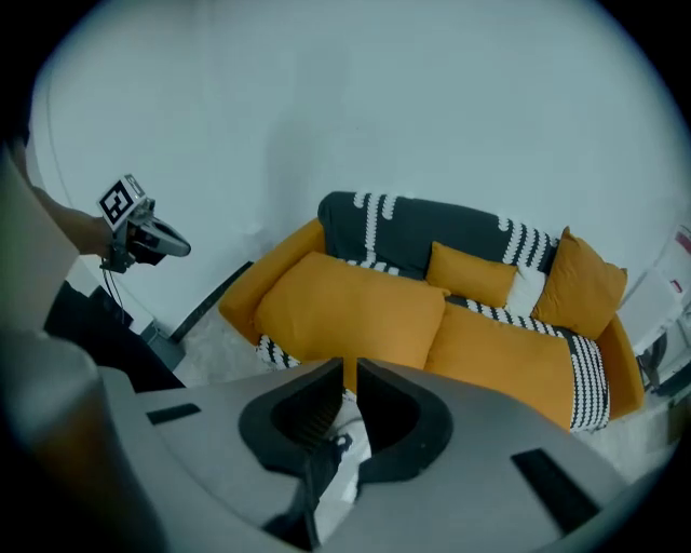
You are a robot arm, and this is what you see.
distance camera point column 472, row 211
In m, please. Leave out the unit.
0.533

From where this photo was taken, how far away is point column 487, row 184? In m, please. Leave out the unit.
0.459

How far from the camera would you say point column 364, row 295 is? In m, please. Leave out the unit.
0.421

